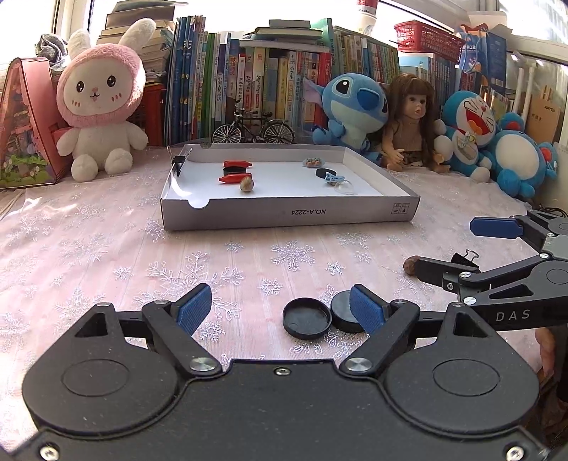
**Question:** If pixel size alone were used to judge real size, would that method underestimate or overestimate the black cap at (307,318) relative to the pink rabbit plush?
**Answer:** overestimate

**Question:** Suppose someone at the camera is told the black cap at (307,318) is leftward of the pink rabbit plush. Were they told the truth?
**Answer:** no

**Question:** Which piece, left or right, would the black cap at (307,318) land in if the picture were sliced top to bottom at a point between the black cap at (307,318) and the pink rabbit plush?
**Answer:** right

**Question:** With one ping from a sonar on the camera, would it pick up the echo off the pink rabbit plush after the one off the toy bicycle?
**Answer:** no

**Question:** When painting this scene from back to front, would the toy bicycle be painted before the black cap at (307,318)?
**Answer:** yes

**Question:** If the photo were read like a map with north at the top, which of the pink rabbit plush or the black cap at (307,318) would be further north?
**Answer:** the pink rabbit plush

